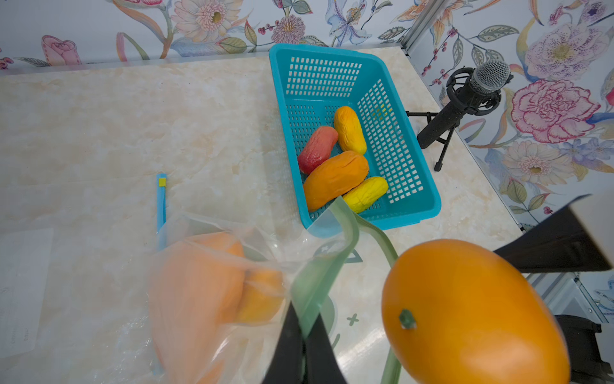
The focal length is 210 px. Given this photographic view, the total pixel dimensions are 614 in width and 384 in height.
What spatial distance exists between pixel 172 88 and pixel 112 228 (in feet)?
0.853

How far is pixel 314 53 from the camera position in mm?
425

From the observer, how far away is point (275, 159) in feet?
1.414

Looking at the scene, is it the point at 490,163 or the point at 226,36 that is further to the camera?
the point at 490,163

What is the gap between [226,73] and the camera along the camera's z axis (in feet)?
1.545

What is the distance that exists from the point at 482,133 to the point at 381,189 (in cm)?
48.2

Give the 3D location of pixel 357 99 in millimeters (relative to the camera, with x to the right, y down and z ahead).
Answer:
(132, -203, 532)

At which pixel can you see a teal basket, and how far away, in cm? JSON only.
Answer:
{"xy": [432, 199], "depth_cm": 37.7}

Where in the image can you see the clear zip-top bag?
[213, 282]

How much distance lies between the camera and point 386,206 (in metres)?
0.454

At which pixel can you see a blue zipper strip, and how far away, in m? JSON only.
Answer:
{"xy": [161, 199], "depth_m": 0.342}

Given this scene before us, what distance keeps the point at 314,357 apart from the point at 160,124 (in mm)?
447

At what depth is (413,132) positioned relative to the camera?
0.420m

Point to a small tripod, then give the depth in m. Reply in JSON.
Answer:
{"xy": [445, 142], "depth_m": 0.529}

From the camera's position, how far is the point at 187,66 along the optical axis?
1.474 feet

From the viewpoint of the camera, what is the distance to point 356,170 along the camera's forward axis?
384mm

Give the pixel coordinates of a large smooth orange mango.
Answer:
[471,312]

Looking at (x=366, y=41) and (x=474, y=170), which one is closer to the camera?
(x=474, y=170)

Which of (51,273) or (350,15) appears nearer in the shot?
(51,273)

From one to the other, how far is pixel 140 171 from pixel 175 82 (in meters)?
0.187

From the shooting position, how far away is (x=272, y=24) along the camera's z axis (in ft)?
1.645

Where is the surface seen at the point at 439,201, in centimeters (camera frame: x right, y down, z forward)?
(23.5, 2.4, 37.5)
